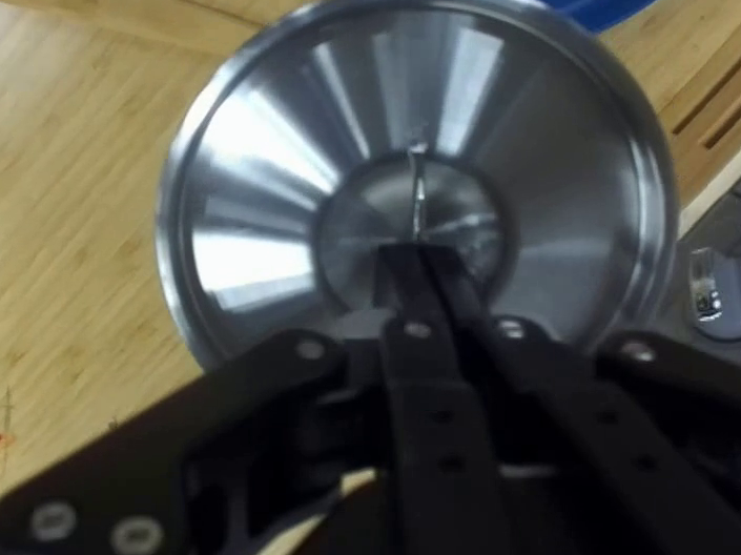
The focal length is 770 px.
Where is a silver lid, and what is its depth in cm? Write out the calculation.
Location: (538, 138)
Edge pixels: (159, 185), (668, 149)
Apparent size = sqrt((668 - 159)**2 + (185 - 149)**2) = 510 px
Physical size ~ 12.2 cm
Depth = focal length * physical size / apparent size = 770 * 12.2 / 510 = 18.4 cm
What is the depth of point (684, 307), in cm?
35.2
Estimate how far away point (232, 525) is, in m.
0.104
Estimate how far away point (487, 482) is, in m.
0.084
